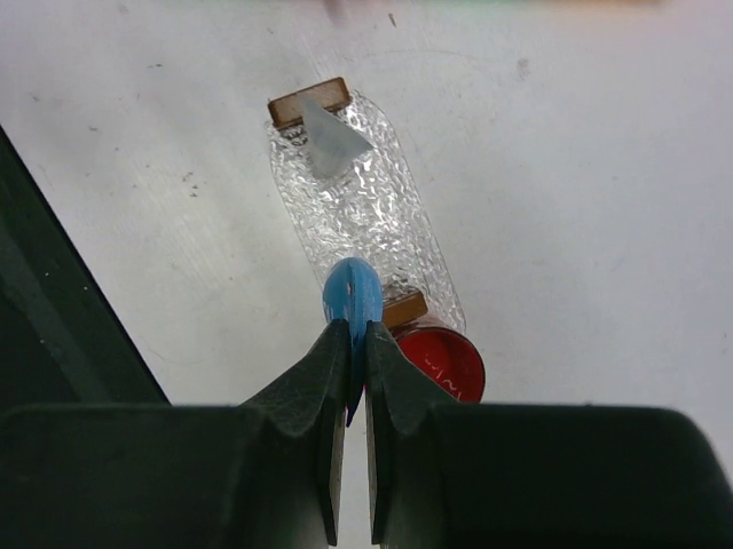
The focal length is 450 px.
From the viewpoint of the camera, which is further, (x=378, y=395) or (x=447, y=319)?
(x=447, y=319)

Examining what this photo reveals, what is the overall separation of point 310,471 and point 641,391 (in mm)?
527

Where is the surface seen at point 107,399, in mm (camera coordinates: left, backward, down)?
(239, -415, 118)

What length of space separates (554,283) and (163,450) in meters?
0.464

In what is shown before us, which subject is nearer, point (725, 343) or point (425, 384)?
point (425, 384)

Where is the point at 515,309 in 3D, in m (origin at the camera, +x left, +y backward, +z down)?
(-0.151, -0.447, 0.036)

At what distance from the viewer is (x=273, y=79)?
1.304 feet

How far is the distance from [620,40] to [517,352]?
0.317m

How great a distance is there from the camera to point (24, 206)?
388mm

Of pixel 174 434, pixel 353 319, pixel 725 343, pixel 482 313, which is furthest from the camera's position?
pixel 725 343

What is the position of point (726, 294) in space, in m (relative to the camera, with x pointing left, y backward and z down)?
(-0.381, -0.469, 0.023)

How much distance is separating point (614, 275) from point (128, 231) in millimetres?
468

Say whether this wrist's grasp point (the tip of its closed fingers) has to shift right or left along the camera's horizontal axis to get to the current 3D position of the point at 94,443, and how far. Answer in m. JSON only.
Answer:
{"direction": "left", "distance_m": 0.016}

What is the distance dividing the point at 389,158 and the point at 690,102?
30.6 centimetres

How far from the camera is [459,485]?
0.030 metres

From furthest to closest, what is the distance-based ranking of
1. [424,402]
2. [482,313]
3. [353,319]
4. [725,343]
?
[725,343], [482,313], [353,319], [424,402]

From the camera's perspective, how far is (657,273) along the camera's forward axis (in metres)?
0.458

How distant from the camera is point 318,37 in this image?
0.397 meters

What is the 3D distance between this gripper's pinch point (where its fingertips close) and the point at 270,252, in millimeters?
281

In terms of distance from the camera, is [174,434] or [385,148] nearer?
[174,434]

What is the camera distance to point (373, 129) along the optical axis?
0.410 m

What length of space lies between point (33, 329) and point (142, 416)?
0.464 meters

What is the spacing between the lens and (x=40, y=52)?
0.376 metres

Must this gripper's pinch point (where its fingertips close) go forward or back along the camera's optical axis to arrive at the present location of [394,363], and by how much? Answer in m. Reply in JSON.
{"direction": "back", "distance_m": 0.047}

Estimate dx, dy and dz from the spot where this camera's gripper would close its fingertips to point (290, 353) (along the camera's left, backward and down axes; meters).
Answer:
(0.067, -0.279, 0.058)

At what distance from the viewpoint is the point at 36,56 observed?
376 mm

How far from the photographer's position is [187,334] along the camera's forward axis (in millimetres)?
416
